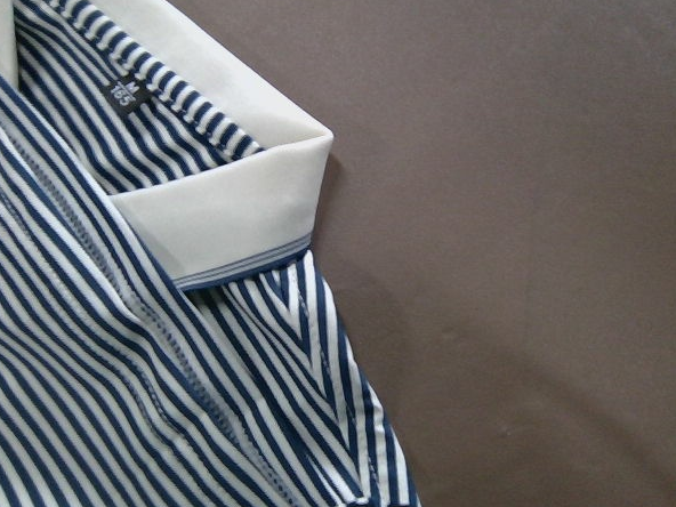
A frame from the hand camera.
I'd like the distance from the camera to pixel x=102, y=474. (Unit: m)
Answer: I'd estimate 0.181m.
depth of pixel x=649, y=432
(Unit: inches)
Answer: About 6.6in from the camera.
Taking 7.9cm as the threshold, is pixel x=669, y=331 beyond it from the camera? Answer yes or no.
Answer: Yes.
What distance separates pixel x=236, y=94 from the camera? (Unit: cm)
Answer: 19.0cm from the camera.
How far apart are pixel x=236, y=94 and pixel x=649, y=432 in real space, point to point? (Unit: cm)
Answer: 17.8cm or so.
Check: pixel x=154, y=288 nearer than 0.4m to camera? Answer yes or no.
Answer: Yes.
